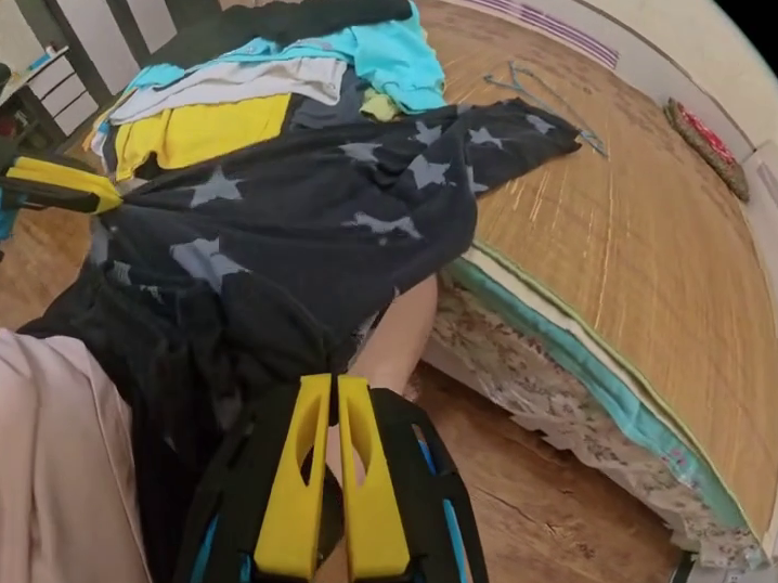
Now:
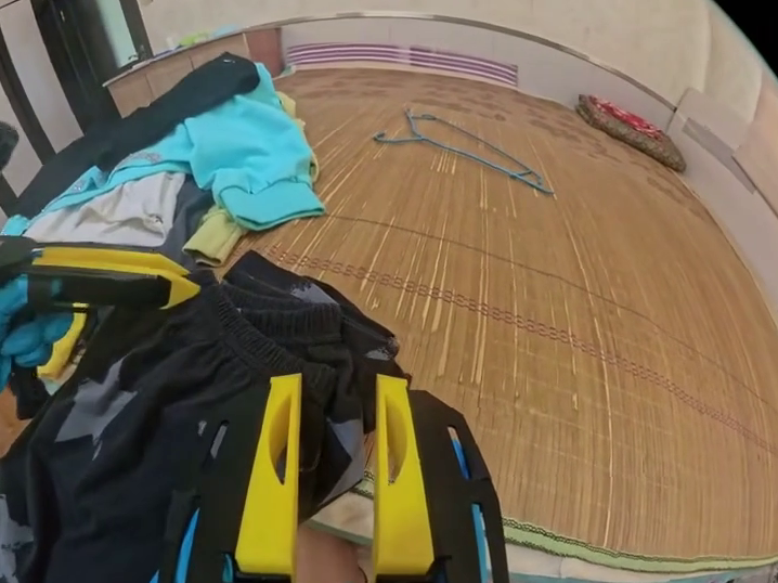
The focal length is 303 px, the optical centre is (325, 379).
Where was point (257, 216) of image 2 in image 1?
[410, 105]
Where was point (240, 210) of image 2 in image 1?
[399, 98]
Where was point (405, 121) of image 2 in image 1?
[509, 70]
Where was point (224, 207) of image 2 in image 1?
[386, 93]
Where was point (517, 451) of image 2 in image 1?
[548, 259]
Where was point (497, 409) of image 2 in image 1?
[540, 238]
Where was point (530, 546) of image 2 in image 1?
[551, 305]
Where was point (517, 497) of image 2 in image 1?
[546, 278]
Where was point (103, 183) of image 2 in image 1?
[277, 52]
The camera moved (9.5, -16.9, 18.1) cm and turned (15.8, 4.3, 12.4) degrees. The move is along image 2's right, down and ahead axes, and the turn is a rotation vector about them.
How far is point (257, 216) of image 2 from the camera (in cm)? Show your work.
In image 1: (410, 105)
Lens distortion: too large to triangulate
Depth by eye ≈ 30.9 cm
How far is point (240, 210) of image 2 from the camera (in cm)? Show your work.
In image 1: (399, 98)
Lens distortion: too large to triangulate
Depth by eye ≈ 30.6 cm
